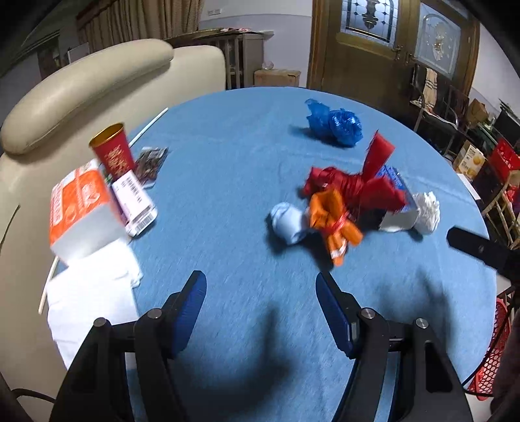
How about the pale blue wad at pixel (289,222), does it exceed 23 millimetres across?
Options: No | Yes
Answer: Yes
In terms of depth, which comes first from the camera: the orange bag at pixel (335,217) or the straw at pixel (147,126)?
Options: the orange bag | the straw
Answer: the orange bag
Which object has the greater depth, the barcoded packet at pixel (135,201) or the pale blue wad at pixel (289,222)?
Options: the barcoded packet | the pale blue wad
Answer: the barcoded packet
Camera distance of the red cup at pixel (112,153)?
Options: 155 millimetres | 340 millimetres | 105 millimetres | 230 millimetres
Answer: 230 millimetres
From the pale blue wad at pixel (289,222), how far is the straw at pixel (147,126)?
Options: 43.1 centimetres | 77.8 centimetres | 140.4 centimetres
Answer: 43.1 centimetres
